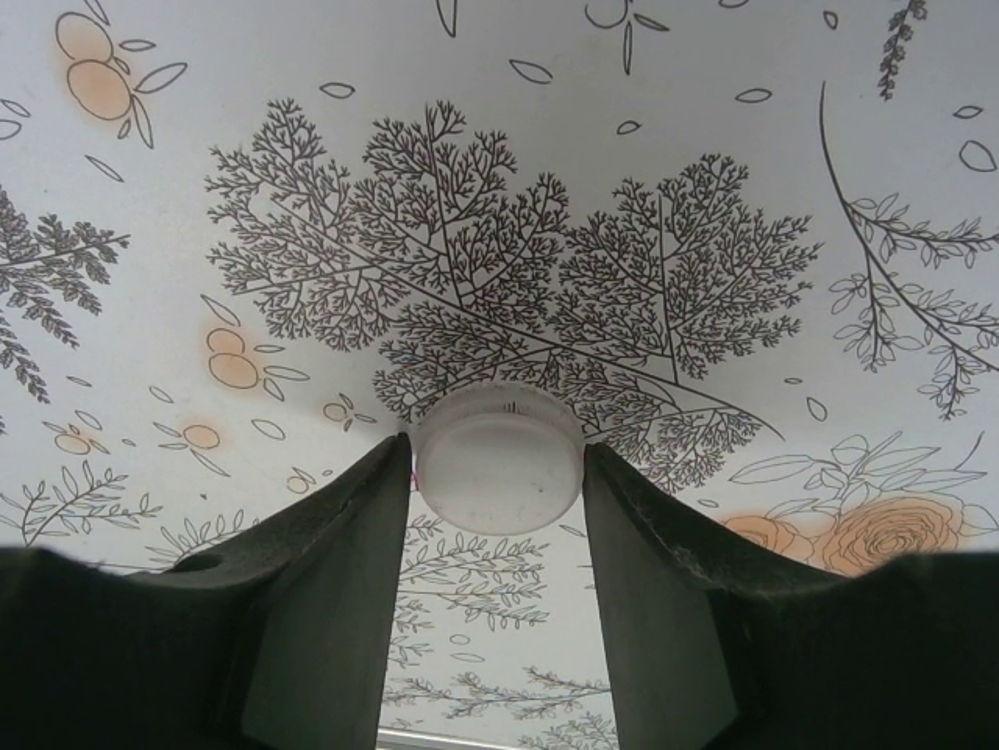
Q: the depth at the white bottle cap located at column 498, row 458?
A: It's roughly 13.5 centimetres from the lens.
